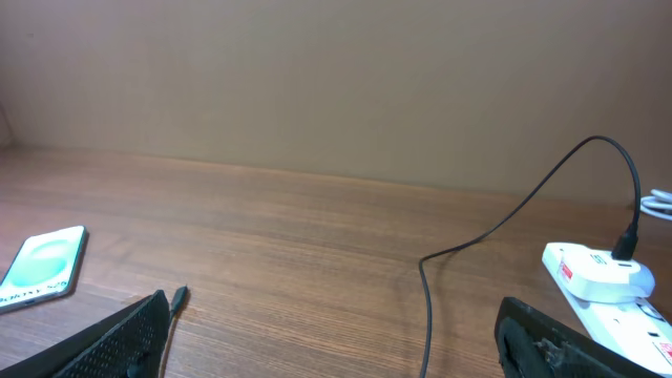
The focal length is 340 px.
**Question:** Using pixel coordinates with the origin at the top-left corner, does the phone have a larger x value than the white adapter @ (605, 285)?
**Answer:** no

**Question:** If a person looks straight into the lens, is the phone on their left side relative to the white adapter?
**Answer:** no

